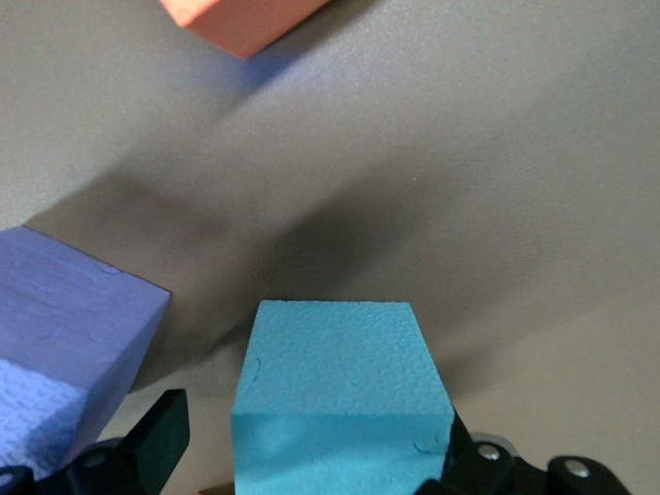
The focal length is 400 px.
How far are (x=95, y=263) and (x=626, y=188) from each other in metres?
0.192

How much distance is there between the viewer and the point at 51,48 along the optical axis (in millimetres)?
121

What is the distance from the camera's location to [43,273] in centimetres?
12.7

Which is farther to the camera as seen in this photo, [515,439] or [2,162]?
[515,439]

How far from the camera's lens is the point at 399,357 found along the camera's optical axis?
12.4cm

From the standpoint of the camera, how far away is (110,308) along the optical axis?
0.420 feet

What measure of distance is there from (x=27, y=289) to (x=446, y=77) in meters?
0.143

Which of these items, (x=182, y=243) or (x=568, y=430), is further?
(x=568, y=430)

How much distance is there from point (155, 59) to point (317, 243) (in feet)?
0.258

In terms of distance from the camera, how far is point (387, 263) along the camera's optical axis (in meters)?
0.149

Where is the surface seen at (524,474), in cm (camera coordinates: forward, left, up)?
(10.1, -4.9, -5.8)

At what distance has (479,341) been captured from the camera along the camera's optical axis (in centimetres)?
16.2

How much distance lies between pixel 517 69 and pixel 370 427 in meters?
0.116

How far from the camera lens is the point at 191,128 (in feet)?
0.426

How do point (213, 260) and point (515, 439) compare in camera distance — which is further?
point (515, 439)

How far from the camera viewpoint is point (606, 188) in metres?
0.139

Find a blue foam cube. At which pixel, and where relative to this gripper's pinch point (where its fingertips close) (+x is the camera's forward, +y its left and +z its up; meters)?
(335, 402), offset (-0.058, -0.012, 0.019)

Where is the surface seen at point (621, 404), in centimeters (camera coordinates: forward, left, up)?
(17.6, -12.9, -6.9)
